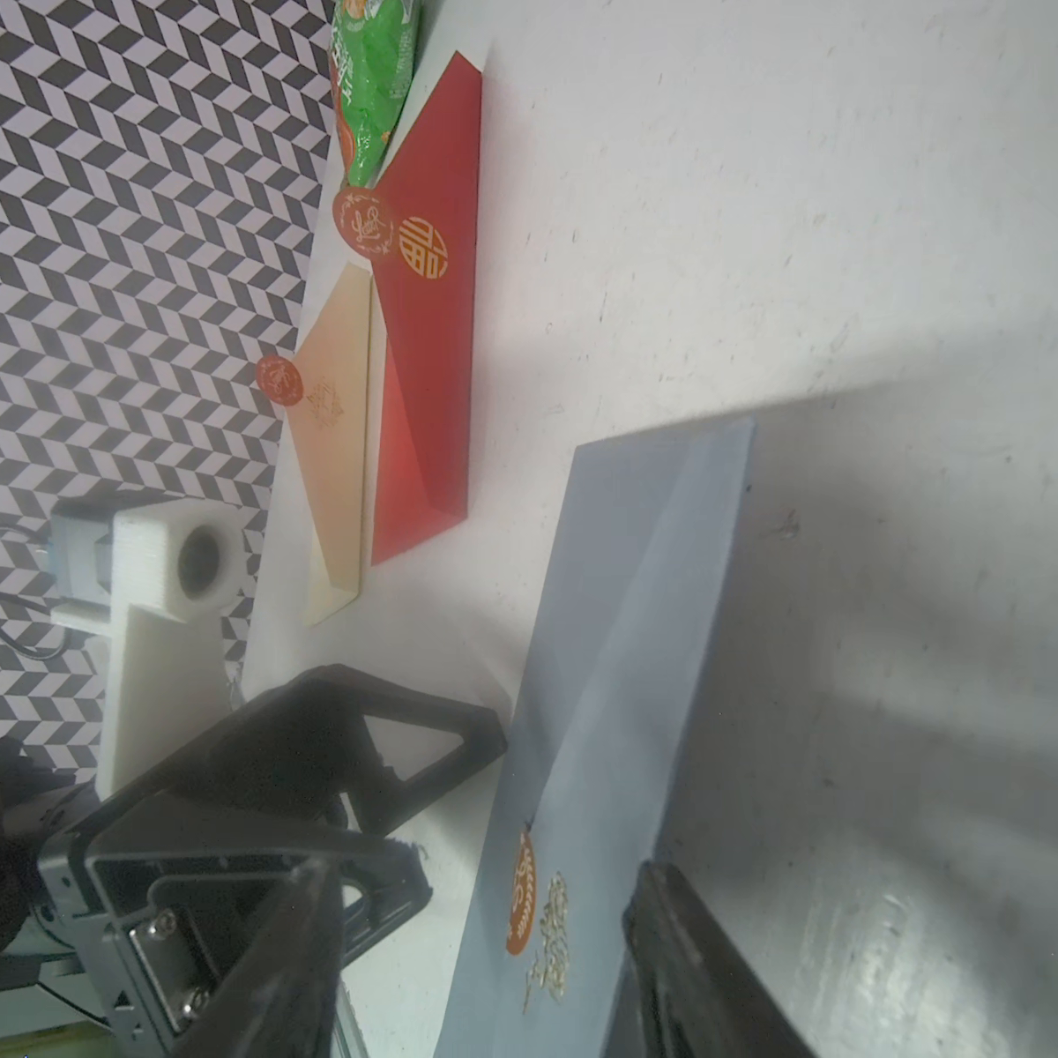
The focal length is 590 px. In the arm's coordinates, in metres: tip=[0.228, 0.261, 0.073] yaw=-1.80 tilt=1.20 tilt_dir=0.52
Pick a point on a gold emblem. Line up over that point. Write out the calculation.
Gold emblem: pixel (422, 244)
Spot straight below the gripper: (720, 858)
Offset right in the picture ≈ -0.090 m
Offset up in the picture ≈ 0.205 m
Picture right, in the arm's axes = (cos(yaw), sin(yaw)) = (cos(-1.80), sin(-1.80)) = (-0.227, -0.974)
Picture up, in the arm's axes = (-sin(yaw), cos(yaw)) = (0.974, -0.227)
Move = offset right × picture right + offset up × picture up = -0.090 × (-0.227, -0.974) + 0.205 × (0.974, -0.227) = (0.220, 0.041) m
New position = tip + move = (0.228, 0.261) + (0.220, 0.041) = (0.448, 0.302) m
Distance to move = √(0.220² + 0.041²) = 0.224 m
Lined up before moving (within 0.02 m)? 0.224 ≥ 0.02, so no
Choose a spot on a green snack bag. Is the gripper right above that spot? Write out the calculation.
Green snack bag: pixel (369, 53)
Spot straight below the gripper: (720, 858)
Offset right in the picture ≈ -0.172 m
Offset up in the picture ≈ 0.407 m
Picture right, in the arm's axes = (cos(yaw), sin(yaw)) = (cos(-1.80), sin(-1.80)) = (-0.227, -0.974)
Picture up, in the arm's axes = (-sin(yaw), cos(yaw)) = (0.974, -0.227)
Move = offset right × picture right + offset up × picture up = -0.172 × (-0.227, -0.974) + 0.407 × (0.974, -0.227) = (0.435, 0.075) m
New position = tip + move = (0.228, 0.261) + (0.435, 0.075) = (0.663, 0.336) m
Distance to move = √(0.435² + 0.075²) = 0.441 m
Lined up (within 0.02 m)? 0.441 ≥ 0.02, so no
